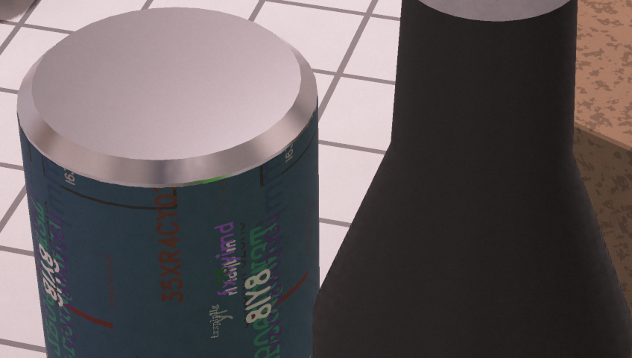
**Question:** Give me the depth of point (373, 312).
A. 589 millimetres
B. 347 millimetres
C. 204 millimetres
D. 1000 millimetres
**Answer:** B.

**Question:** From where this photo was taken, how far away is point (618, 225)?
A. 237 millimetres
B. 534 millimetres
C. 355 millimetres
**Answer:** B.

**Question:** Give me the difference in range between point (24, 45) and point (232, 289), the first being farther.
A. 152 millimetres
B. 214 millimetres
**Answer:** B.

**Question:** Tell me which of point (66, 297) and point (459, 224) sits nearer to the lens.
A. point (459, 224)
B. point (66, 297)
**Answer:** A.

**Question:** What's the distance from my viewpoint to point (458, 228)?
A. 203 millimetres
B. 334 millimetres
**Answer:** B.

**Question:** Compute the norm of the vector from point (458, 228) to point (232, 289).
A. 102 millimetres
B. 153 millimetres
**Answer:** B.

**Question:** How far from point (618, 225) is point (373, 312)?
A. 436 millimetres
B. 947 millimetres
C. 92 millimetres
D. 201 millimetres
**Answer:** D.

